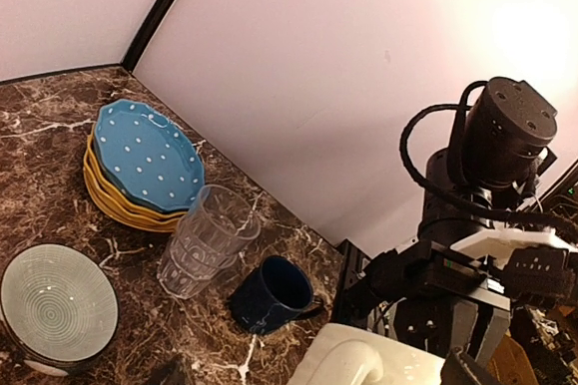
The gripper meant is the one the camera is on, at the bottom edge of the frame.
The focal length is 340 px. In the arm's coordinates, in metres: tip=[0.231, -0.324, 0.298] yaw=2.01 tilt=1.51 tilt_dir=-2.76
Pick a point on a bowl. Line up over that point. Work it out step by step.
Bowl: pixel (58, 300)
Where the gripper would land: below the picture
Gap right in the picture ≈ -0.116 m
Gap up in the picture ≈ 0.111 m
Picture right, in the arm's axes = (cos(yaw), sin(yaw)) = (cos(2.01), sin(2.01)) = (-0.425, 0.905)
Picture up, in the arm's axes = (-sin(yaw), cos(yaw)) = (-0.905, -0.425)
Move = gap right × picture right + gap up × picture up = -0.116 × (-0.425, 0.905) + 0.111 × (-0.905, -0.425) = (-0.051, -0.152) m
Goal = tip + move = (0.231, -0.324) + (-0.051, -0.152) = (0.180, -0.476) m
Distance to move = √((-0.051)² + (-0.152)²) = 0.160 m
Lined up before the move (within 0.02 m)? 0.160 ≥ 0.02, so no
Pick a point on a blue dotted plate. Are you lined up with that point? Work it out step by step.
Blue dotted plate: pixel (150, 160)
Where the gripper would land: below the picture
Gap right in the picture ≈ -0.132 m
Gap up in the picture ≈ 0.365 m
Picture right, in the arm's axes = (cos(yaw), sin(yaw)) = (cos(2.01), sin(2.01)) = (-0.425, 0.905)
Picture up, in the arm's axes = (-sin(yaw), cos(yaw)) = (-0.905, -0.425)
Move = gap right × picture right + gap up × picture up = -0.132 × (-0.425, 0.905) + 0.365 × (-0.905, -0.425) = (-0.274, -0.275) m
Goal = tip + move = (0.231, -0.324) + (-0.274, -0.275) = (-0.043, -0.599) m
Distance to move = √((-0.274)² + (-0.275)²) = 0.388 m
Lined up (within 0.02 m)? 0.388 ≥ 0.02, so no
